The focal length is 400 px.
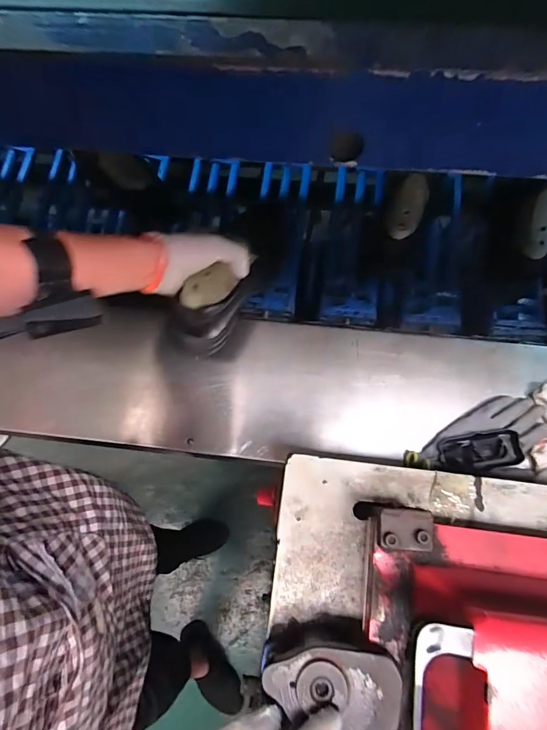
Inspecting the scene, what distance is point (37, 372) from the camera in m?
0.654

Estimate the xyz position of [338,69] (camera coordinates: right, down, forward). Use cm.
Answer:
(4.2, -18.6, 28.1)

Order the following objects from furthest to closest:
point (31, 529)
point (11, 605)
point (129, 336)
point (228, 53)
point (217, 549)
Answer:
point (217, 549) > point (129, 336) > point (31, 529) > point (228, 53) > point (11, 605)

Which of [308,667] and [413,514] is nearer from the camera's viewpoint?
[308,667]

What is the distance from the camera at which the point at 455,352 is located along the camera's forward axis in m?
0.642

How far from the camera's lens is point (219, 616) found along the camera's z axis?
116.4cm

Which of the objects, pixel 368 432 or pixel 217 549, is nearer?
pixel 368 432

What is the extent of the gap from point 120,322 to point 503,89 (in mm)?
575

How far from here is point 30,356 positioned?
659 millimetres

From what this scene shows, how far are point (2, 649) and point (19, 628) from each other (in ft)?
0.054

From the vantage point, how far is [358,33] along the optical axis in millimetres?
286

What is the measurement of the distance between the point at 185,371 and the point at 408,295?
0.405 m

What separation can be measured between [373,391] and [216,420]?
25.1 centimetres

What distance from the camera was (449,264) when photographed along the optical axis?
3.994 feet

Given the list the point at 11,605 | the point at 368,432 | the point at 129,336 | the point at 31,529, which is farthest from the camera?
the point at 129,336

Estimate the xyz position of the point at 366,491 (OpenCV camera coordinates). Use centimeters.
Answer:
(10.1, 14.1, 42.7)

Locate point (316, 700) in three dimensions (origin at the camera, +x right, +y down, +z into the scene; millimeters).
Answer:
(35, 275, 301)

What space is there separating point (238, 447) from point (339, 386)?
18.7 cm

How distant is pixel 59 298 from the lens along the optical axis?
39.5cm

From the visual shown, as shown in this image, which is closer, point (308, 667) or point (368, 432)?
point (308, 667)

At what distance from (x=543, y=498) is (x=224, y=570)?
1.032 metres

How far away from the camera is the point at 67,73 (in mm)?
311

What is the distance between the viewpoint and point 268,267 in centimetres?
73.4
